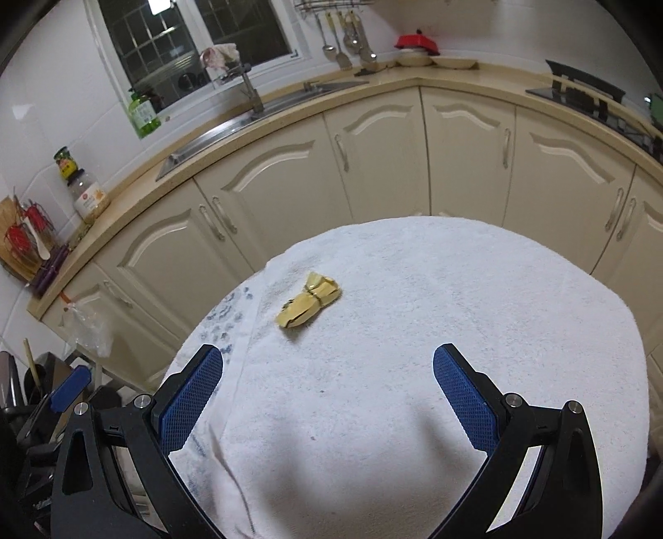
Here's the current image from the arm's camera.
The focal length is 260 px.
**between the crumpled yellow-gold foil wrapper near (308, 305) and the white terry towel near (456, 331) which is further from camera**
crumpled yellow-gold foil wrapper

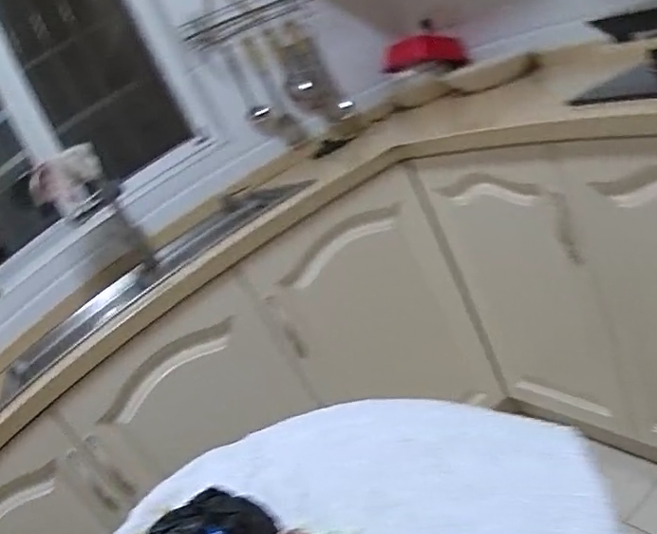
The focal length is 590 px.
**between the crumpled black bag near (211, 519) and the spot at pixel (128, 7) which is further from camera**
spot at pixel (128, 7)

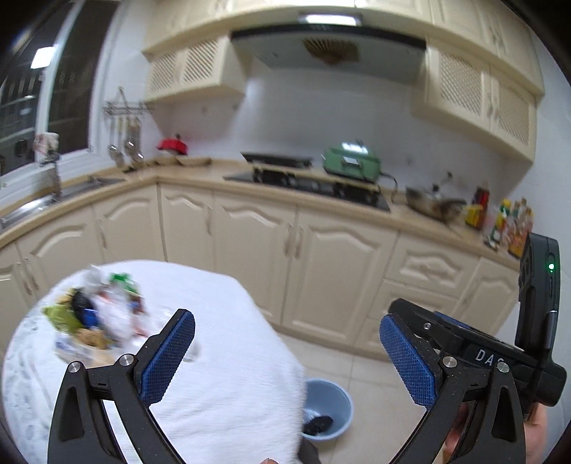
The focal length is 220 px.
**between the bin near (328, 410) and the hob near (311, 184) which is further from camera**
hob

